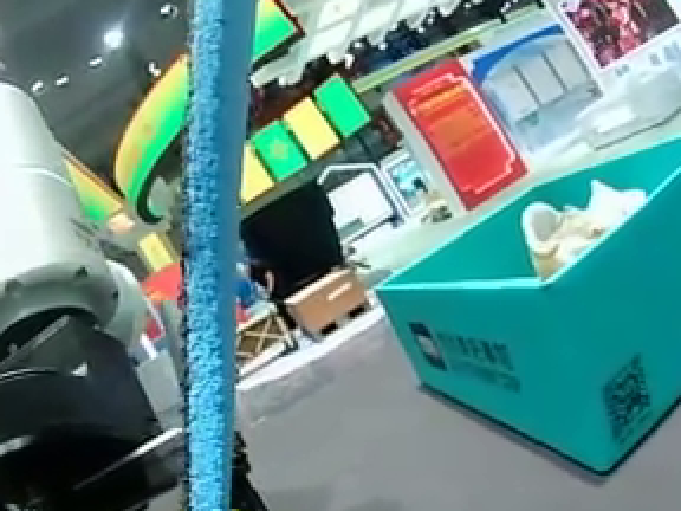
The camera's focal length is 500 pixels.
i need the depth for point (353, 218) approximately 791.5cm
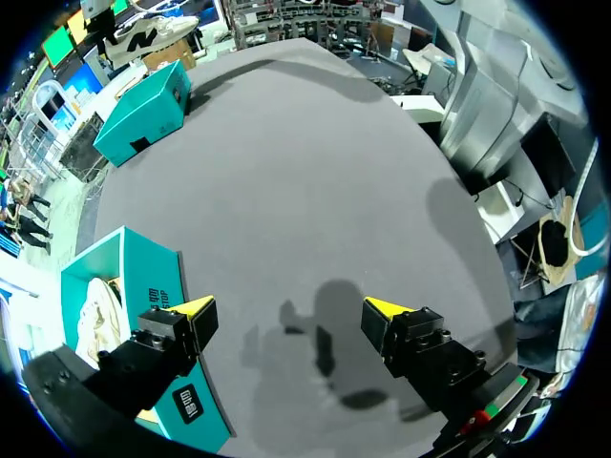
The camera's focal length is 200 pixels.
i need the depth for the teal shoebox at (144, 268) approximately 22.4cm
